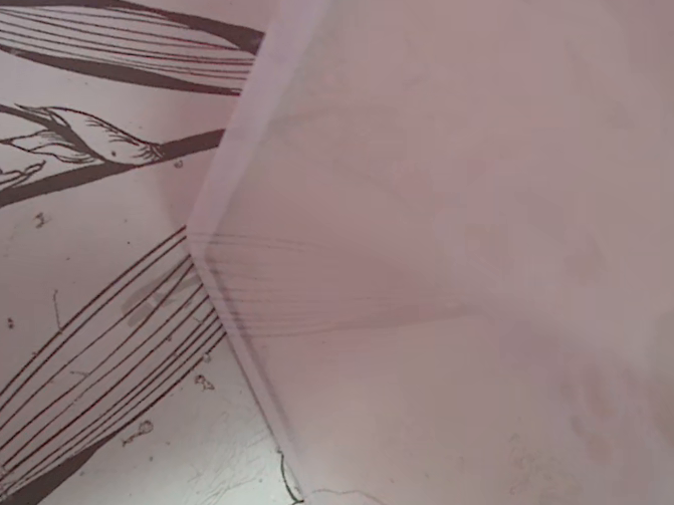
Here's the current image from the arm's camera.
Estimate the real-world distance between the spot at pixel 25,237 and the spot at pixel 221,123. Use m.
Answer:
About 0.068m
Distance of the spot at pixel 221,123 from the lens (m)?
Answer:
About 0.239m
What's the length of the vector from the spot at pixel 67,244 to the spot at pixel 30,407 (m)?
Answer:
About 0.047m
Please tell me the depth of the spot at pixel 25,237 as seen from the camera. Use m.
Answer:
About 0.223m
distance from camera to the spot at pixel 67,254 (m)?
Answer:
About 0.223m
